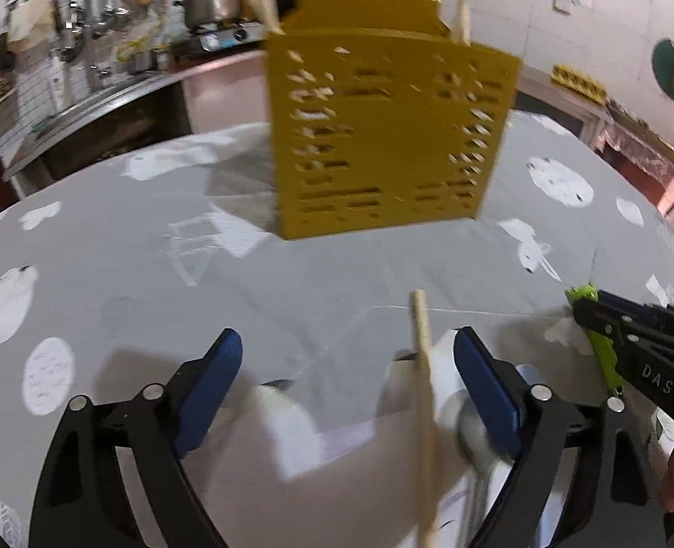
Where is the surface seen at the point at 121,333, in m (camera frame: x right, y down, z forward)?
(-0.130, 0.038, 0.143)

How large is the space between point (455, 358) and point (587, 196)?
0.305m

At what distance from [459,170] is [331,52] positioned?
11.4cm

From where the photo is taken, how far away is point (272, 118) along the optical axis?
13.1 centimetres

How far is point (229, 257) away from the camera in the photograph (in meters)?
0.182

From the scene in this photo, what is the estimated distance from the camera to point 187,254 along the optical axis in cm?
18.1

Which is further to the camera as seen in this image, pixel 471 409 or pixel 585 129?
pixel 585 129

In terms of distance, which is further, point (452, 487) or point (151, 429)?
point (452, 487)

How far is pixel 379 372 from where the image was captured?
139 millimetres

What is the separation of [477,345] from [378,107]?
123mm

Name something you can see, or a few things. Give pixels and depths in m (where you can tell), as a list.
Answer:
- pot (212, 4)
- metal spoon (473, 433): 0.112 m
- wooden chopstick (424, 408): 0.126 m
- yellow slotted utensil holder (385, 138): 0.152 m

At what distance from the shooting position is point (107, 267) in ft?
0.563

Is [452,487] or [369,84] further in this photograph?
[369,84]

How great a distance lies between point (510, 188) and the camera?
0.238m

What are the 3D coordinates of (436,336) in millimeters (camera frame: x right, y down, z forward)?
(53, 34, 150)

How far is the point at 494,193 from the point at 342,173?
154 mm

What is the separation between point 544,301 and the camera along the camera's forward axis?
16.2 cm

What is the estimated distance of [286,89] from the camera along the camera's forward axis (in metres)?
0.121
